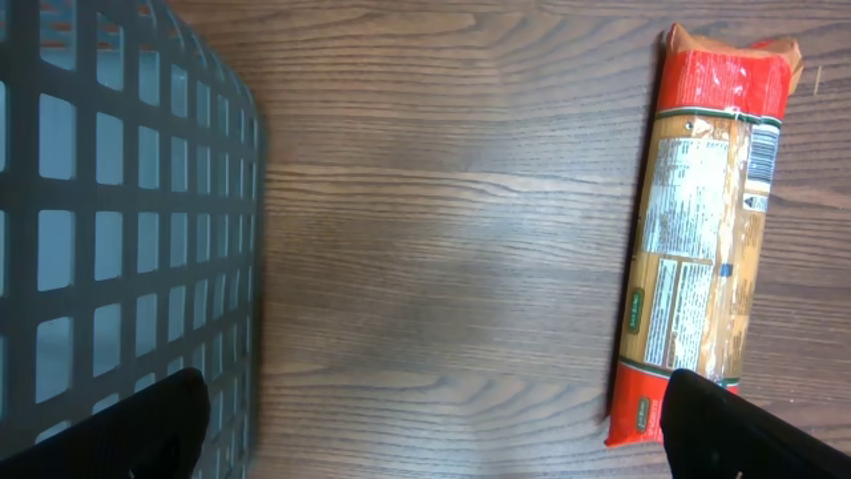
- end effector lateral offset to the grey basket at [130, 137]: Left by 13.1 cm
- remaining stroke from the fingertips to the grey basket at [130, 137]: 12.0 cm
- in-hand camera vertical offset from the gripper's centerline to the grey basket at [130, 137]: Up by 3.0 cm
